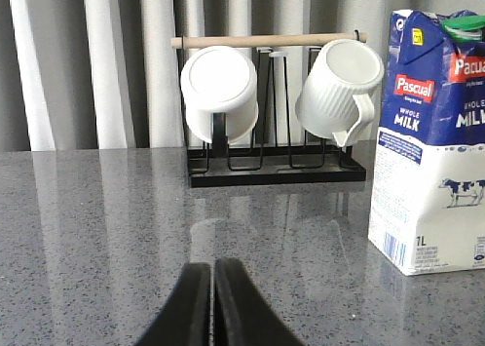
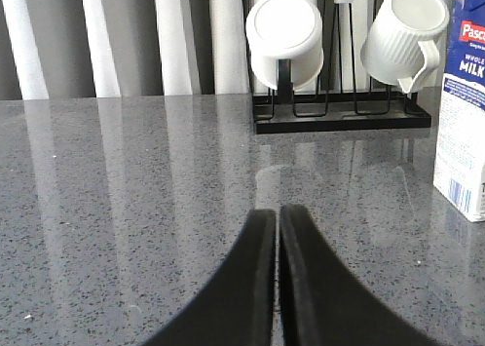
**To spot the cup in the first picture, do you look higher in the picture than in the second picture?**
No

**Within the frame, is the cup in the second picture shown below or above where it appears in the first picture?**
Above

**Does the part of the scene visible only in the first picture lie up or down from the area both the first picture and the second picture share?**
Up

